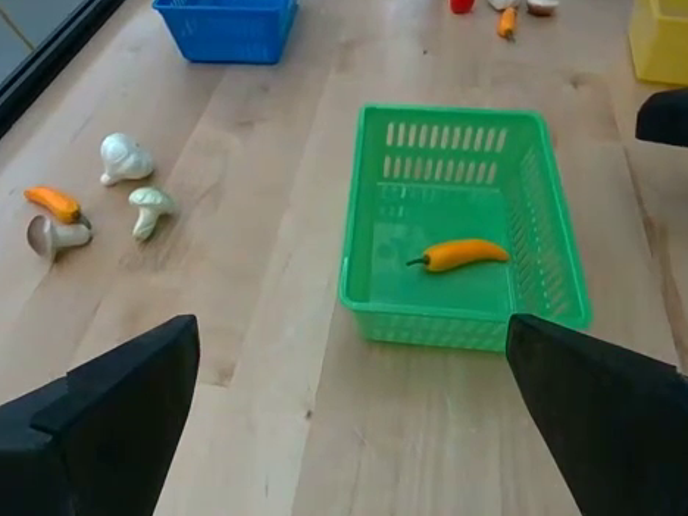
Prompt: jaws left of the mushroom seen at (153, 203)?
Response: No

Prompt: Would the fingertips go beyond being level with the mushroom if the gripper moved 100 millimeters the way it points?
Response: No

